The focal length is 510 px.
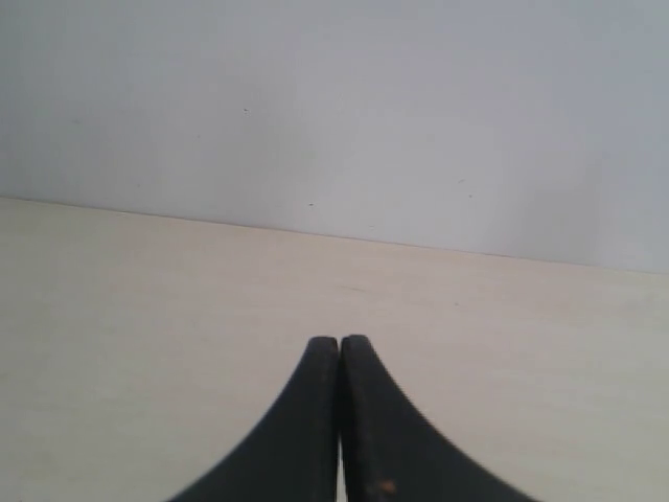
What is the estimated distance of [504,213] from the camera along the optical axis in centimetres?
69.1

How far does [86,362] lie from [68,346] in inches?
1.22

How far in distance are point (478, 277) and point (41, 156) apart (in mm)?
623

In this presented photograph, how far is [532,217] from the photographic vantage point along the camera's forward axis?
68.7 cm

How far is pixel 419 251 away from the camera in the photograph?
703 mm

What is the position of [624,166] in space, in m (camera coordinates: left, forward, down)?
(-0.360, 0.642, -0.079)

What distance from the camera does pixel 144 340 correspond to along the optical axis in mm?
481

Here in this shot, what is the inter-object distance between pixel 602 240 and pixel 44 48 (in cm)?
76.7

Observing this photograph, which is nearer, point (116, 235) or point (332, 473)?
point (332, 473)

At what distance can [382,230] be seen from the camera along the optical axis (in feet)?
2.373

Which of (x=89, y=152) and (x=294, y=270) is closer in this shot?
(x=294, y=270)

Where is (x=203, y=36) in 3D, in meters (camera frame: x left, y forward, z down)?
(0.159, 0.635, -0.238)

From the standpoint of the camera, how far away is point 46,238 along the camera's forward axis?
652 millimetres

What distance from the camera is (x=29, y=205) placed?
0.741 m

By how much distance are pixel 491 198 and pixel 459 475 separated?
65.1cm

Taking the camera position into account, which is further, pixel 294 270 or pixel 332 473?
pixel 294 270

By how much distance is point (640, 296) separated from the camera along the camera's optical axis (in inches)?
25.09

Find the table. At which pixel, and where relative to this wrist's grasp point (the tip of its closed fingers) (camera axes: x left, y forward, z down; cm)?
(158, 292), offset (19.1, 44.0, 3.3)
